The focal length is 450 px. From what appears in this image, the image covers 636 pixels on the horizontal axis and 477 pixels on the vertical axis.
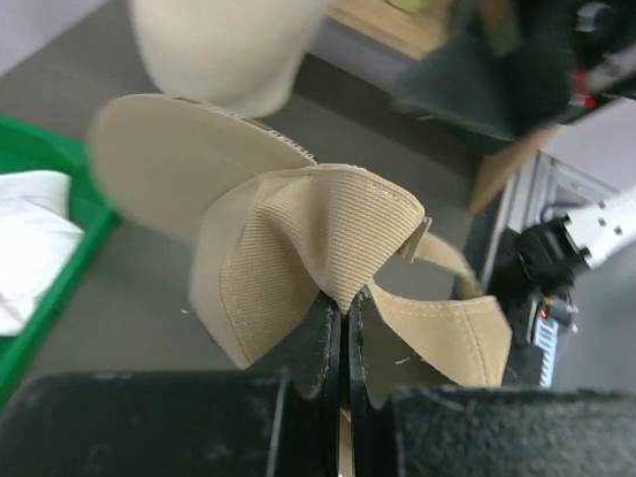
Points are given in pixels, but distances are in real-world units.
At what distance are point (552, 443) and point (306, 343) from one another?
0.07 m

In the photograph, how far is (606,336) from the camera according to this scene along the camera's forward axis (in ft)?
2.13

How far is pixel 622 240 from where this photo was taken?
0.49 metres

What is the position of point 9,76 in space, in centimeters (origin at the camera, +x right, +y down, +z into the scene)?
(-43.0, -22.7, 64.6)

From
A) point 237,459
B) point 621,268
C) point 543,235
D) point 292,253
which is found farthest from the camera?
point 621,268

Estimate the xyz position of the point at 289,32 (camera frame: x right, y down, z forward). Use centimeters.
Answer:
(-2.1, -15.0, 32.6)

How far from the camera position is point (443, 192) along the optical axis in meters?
0.72

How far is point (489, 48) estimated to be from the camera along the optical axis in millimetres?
240

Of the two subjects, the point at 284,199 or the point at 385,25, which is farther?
the point at 385,25

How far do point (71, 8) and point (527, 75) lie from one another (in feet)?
2.40

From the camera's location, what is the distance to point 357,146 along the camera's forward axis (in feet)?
2.38

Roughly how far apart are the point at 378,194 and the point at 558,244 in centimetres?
48.7

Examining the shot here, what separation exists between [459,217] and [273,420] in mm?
702

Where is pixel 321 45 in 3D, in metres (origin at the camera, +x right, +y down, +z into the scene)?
(0.007, -0.347, 0.803)

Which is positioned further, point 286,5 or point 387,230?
point 286,5

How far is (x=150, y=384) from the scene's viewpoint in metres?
0.04

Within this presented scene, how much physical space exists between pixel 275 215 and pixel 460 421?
118 millimetres

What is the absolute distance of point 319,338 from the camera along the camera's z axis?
0.321 ft

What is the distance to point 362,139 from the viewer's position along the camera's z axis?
2.409ft

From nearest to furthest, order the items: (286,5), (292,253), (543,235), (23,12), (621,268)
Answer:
(292,253), (286,5), (543,235), (23,12), (621,268)

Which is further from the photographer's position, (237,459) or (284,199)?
(284,199)

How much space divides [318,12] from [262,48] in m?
0.05

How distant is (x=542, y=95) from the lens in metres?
0.22
